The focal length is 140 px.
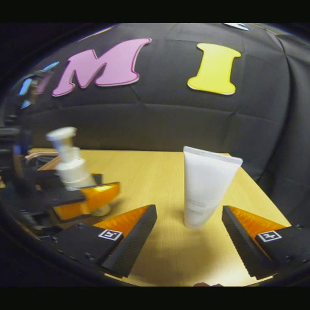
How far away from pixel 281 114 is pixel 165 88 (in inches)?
19.45

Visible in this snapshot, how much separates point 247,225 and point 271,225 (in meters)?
0.02

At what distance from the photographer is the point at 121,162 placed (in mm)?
425

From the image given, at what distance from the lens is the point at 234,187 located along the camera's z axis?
0.28 meters

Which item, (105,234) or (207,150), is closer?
(105,234)

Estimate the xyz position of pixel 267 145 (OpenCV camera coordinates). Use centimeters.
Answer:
(48.1, -5.1, 44.9)

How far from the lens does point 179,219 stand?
0.21m

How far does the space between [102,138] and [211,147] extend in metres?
0.41

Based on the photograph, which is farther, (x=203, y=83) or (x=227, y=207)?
(x=203, y=83)

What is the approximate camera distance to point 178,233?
0.593 ft

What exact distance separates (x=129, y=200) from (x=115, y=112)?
1.083 feet

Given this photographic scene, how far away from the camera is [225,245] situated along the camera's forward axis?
144 mm

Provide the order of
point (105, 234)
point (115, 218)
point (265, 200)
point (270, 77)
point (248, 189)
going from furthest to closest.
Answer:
point (270, 77) > point (248, 189) > point (265, 200) > point (115, 218) > point (105, 234)

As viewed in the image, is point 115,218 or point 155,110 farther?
point 155,110

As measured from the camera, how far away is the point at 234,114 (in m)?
0.41

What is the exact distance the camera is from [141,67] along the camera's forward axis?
36.2cm

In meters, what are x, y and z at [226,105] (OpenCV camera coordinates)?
(0.234, -0.199, 0.396)

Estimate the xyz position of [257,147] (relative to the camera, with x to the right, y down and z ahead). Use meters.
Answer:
(0.427, -0.038, 0.459)

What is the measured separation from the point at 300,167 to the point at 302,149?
89 millimetres

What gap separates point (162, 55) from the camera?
1.112 feet

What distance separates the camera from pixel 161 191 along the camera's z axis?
0.29 m

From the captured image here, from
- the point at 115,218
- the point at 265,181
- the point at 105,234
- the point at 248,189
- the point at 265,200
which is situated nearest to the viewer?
the point at 105,234

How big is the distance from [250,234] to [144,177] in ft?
0.96
